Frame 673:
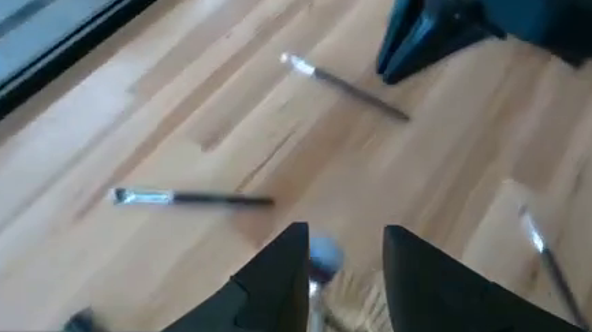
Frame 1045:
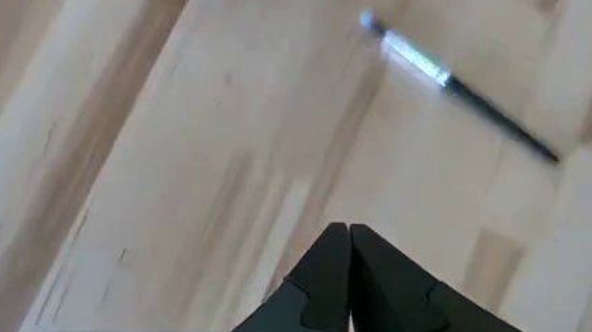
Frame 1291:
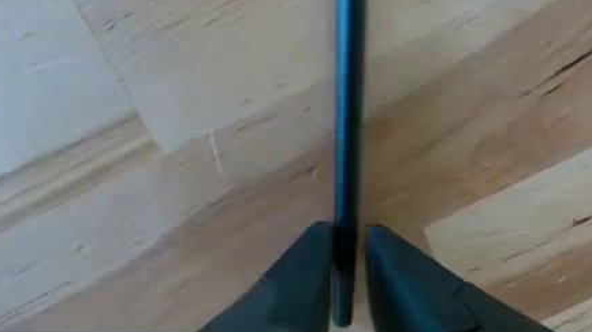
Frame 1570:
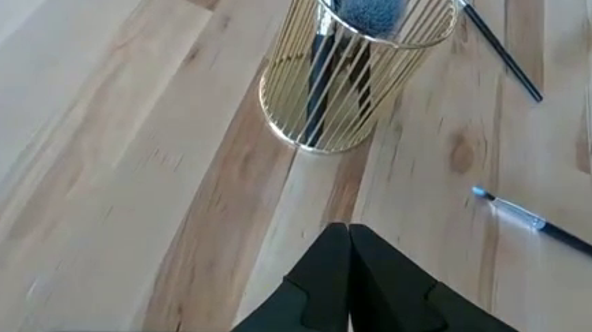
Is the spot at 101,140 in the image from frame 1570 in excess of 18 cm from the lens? yes
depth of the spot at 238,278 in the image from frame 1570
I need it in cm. The spot at 238,278 in the image from frame 1570 has a depth from the camera of 23.0 cm.
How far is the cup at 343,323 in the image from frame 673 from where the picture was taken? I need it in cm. The cup at 343,323 in the image from frame 673 sits 31.4 cm from the camera.
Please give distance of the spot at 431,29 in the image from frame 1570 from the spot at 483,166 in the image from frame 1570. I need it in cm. Measured point to point, the spot at 431,29 in the image from frame 1570 and the spot at 483,166 in the image from frame 1570 are 13.4 cm apart.
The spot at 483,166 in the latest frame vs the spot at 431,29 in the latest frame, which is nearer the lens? The nearer to the camera, of the spot at 483,166 in the latest frame and the spot at 431,29 in the latest frame, is the spot at 431,29 in the latest frame.
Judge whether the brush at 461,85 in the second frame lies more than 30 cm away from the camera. no
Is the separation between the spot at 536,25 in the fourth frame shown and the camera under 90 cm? yes
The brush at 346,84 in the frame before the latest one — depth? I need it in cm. The camera sees the brush at 346,84 in the frame before the latest one at a depth of 9.4 cm.
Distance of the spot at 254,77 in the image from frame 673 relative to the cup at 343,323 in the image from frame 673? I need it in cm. Going straight from the cup at 343,323 in the image from frame 673 to the spot at 254,77 in the image from frame 673 covers 24.4 cm.
